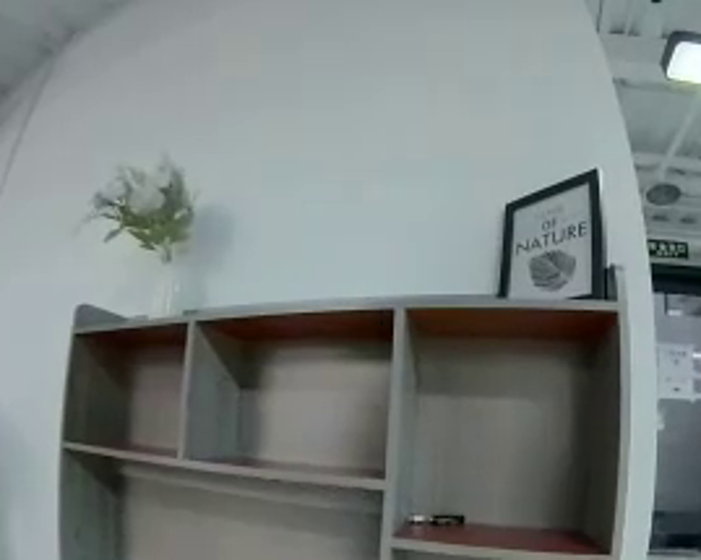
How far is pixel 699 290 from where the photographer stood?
217.4 cm

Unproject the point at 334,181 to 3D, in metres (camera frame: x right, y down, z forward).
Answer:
(-0.027, -0.177, 0.724)

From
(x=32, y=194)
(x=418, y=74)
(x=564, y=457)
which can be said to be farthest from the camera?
(x=32, y=194)

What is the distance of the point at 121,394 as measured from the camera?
0.690 m

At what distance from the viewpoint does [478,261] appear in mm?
583

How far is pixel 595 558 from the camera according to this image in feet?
0.949

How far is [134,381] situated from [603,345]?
79.7cm

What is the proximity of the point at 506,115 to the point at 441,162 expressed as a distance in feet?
0.483

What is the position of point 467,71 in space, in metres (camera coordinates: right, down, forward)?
(0.213, -0.403, 0.738)

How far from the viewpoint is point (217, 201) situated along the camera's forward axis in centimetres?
80.5

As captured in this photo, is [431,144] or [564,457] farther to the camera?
[431,144]

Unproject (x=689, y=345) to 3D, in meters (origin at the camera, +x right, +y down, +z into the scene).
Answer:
(2.193, 0.256, 2.071)

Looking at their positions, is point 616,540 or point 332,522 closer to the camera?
point 616,540

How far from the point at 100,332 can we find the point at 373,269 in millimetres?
494

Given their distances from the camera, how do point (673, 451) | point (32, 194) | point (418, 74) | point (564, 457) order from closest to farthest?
point (564, 457)
point (418, 74)
point (32, 194)
point (673, 451)

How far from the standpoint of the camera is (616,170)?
0.578 m

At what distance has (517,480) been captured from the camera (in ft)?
1.457

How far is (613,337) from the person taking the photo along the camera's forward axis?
39.0 cm

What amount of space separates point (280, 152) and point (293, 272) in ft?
0.887

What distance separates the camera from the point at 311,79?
0.857 metres

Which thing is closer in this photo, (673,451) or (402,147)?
(402,147)

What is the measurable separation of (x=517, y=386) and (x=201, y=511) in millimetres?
557

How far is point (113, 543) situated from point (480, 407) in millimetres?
741
